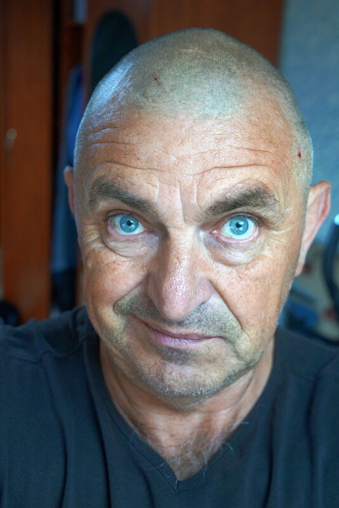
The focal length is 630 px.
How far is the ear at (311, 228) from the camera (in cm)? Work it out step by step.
Opposite edges: (315, 184), (300, 272)
Physical span ≈ 6.6 cm
Span in the image = √((315 - 300)² + (272 - 184)²) = 89 px
Depth = focal length × physical span / span in the image = 630 × 6.6 / 89 = 46.7 cm
